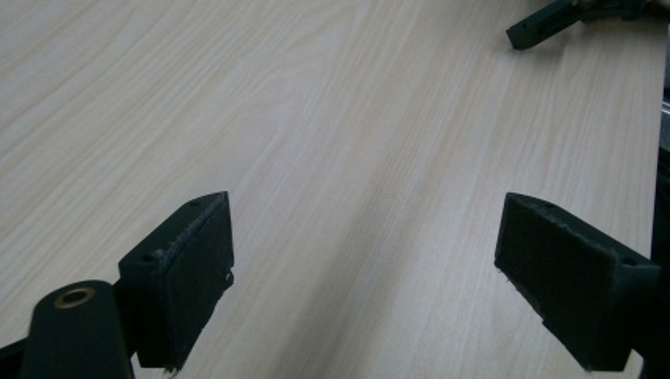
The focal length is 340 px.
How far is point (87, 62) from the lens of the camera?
22.7 centimetres

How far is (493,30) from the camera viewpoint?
0.268 metres

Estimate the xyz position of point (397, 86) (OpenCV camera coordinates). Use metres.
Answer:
(0.043, -0.072, 0.237)

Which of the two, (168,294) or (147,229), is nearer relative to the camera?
(168,294)

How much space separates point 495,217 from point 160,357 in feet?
0.611

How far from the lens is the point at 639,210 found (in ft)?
0.685

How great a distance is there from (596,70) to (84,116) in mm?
358

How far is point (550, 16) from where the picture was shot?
22.9 cm

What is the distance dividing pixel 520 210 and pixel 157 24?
26.8 cm

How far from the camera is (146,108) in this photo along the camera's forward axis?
21.4 centimetres

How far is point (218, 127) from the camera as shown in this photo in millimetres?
212

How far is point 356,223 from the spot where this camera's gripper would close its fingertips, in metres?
0.080

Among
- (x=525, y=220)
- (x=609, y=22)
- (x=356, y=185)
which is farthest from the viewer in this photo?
(x=609, y=22)

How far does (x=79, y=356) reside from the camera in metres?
0.048

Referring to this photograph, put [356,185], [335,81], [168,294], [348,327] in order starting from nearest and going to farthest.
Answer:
[168,294] → [348,327] → [356,185] → [335,81]

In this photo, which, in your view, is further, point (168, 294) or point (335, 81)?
point (335, 81)

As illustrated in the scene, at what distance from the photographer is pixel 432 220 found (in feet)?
0.644

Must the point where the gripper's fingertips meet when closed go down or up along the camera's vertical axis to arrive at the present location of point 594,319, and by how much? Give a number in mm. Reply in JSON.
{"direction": "down", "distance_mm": 18}

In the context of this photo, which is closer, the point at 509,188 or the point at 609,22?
the point at 509,188

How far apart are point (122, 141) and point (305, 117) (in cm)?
11.1

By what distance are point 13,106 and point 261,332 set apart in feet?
0.676

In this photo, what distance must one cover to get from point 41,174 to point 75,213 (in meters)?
0.034

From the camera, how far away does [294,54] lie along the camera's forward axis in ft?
0.794

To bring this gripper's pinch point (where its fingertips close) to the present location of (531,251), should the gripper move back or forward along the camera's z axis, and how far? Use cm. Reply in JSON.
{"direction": "back", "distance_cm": 3.1}

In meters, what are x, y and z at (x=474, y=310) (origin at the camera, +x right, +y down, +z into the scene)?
(0.072, 0.063, 0.177)

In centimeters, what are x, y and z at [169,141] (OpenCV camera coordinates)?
(-9.9, -2.9, 20.5)

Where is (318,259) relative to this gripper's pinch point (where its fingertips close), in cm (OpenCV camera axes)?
(-1.8, 3.0, 6.8)
